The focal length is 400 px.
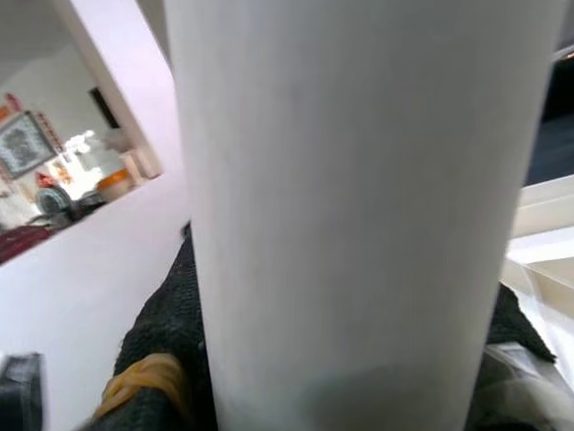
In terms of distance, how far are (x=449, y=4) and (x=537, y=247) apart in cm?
44.3

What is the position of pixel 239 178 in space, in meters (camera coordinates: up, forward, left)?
(0.004, 0.046, 0.005)

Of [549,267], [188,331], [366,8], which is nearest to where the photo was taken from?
[366,8]

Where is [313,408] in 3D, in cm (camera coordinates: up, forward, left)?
(-2.6, 5.5, -0.4)

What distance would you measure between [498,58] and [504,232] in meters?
0.023

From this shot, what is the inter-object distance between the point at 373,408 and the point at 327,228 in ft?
0.093

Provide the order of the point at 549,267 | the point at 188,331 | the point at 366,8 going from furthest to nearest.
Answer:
1. the point at 549,267
2. the point at 188,331
3. the point at 366,8

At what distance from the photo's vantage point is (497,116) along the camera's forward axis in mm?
44

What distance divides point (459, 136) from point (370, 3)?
1.7 cm

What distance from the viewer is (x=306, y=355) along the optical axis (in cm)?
5.2

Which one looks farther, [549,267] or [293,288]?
[549,267]

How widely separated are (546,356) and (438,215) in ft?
0.126

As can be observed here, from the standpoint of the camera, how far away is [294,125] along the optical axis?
4.2cm

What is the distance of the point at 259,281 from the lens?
1.97 inches

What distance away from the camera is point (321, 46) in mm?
38

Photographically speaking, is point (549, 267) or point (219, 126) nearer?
point (219, 126)

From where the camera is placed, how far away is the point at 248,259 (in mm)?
50

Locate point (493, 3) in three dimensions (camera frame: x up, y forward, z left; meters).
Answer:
(0.020, 0.039, -0.020)

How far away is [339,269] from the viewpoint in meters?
0.047

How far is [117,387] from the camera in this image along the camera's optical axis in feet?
0.181

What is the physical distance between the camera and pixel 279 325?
0.051 meters

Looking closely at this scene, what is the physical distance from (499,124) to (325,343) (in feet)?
0.108
